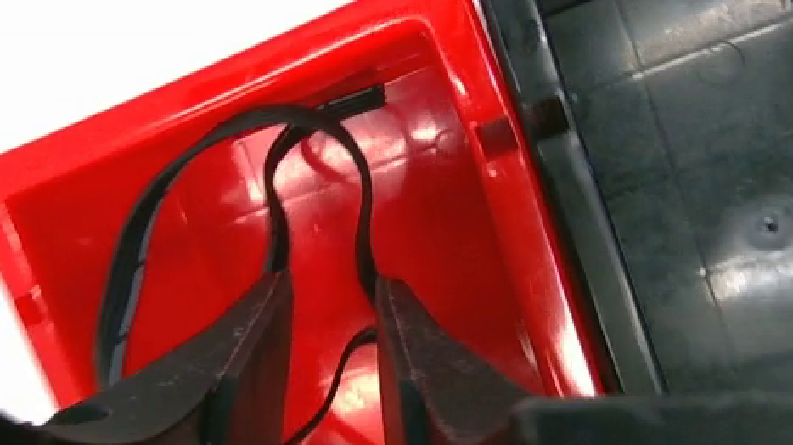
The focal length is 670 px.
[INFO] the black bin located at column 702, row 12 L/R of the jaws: right
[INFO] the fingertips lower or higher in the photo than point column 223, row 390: higher
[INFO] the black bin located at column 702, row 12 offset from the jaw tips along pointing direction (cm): 7.6
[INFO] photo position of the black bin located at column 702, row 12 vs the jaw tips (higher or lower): higher
